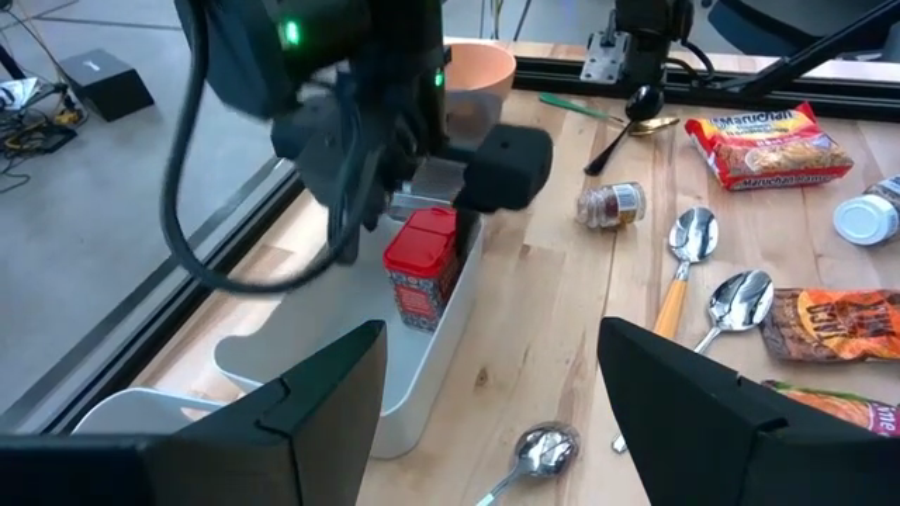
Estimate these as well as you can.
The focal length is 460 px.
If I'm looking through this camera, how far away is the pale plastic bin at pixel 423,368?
about 28.2 cm
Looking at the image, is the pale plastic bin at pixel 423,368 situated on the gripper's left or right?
left
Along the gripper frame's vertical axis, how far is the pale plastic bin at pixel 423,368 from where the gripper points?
down by 10.6 cm
